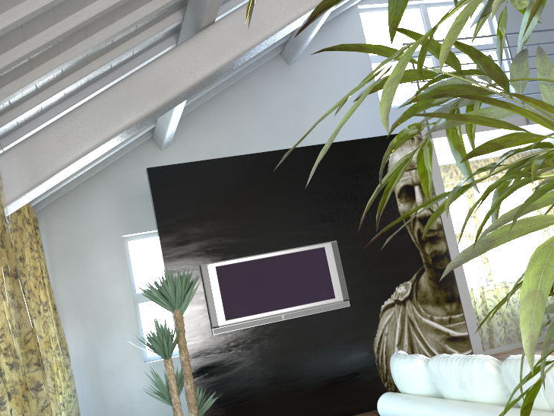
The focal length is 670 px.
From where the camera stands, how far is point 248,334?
6.15 metres

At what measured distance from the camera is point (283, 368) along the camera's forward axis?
20.2ft

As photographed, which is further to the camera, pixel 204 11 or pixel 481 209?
pixel 481 209

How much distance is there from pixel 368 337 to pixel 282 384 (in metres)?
0.96

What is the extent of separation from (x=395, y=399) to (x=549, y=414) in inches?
37.4

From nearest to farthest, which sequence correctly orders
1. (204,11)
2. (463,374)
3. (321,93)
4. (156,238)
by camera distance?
1. (463,374)
2. (204,11)
3. (156,238)
4. (321,93)

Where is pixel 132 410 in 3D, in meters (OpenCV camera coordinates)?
(-1.58, 2.22, 7.35)

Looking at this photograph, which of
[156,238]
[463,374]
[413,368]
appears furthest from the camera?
[156,238]

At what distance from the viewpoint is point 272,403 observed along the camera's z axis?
608cm

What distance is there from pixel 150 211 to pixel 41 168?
343cm

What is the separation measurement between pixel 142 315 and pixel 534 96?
20.1ft

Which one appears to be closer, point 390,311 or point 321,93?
point 390,311

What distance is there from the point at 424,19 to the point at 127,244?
201 inches

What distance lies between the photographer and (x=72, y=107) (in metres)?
5.19

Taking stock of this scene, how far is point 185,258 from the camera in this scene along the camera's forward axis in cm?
614

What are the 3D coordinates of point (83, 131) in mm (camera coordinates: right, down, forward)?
(-1298, -511, 4524)

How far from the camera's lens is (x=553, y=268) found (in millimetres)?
609

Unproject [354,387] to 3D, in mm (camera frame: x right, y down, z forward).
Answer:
(726, 1681, 6305)

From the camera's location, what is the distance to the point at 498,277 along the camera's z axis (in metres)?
13.7

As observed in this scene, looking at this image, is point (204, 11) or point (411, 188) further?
point (411, 188)

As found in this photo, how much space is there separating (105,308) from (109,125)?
11.3 ft

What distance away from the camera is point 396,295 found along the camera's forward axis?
6.59 meters

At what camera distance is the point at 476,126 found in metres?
7.18
